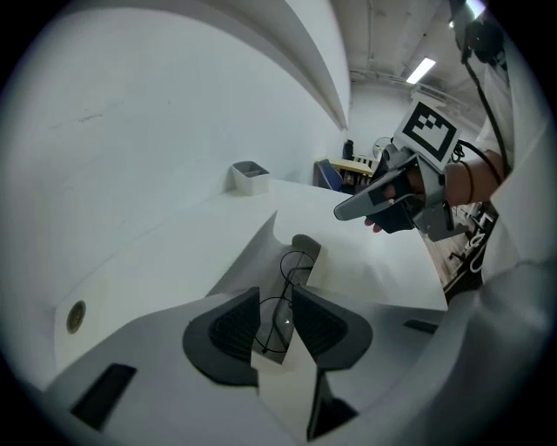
Q: what is distance of the point at x=330, y=229 to the camera
A: 256 mm
B: 502 mm
A: A
Q: what is distance of the point at x=202, y=178 to the camera
A: 522 mm
B: 827 mm
C: 208 mm
D: 330 mm
A: D
Q: what is distance of the point at x=285, y=168 to the camera
A: 80 mm
B: 169 mm
C: 356 mm
D: 751 mm
A: D
Q: what is distance of the point at x=397, y=215 to the camera
A: 72 mm
B: 275 mm
C: 141 mm
A: C
Q: what is distance of the point at x=203, y=165 to the camera
A: 1485 mm
B: 319 mm
C: 3203 mm
D: 689 mm
A: B
Q: what is distance of the point at x=220, y=198 to the camera
A: 373 mm
B: 617 mm
C: 1688 mm
D: 1020 mm
A: A
Q: From the camera, how far is the point at x=177, y=218?
A: 139 mm
B: 278 mm
A: B
Q: What distance separates the point at x=177, y=218 from the point at x=202, y=178?
A: 384 mm
B: 657 mm
C: 131 mm
D: 224 mm
A: C
